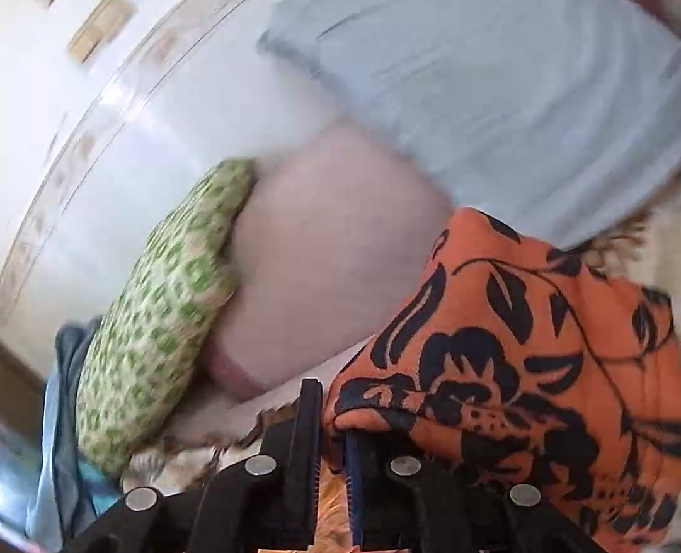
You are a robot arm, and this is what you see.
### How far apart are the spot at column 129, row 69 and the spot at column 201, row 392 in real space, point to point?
They're about 66.9 centimeters apart.

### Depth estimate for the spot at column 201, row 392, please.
68.0 centimeters from the camera.

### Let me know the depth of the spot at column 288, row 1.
Estimated at 48.4 centimeters.

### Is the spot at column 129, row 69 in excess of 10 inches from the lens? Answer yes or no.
yes

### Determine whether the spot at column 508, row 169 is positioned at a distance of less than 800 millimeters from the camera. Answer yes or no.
yes

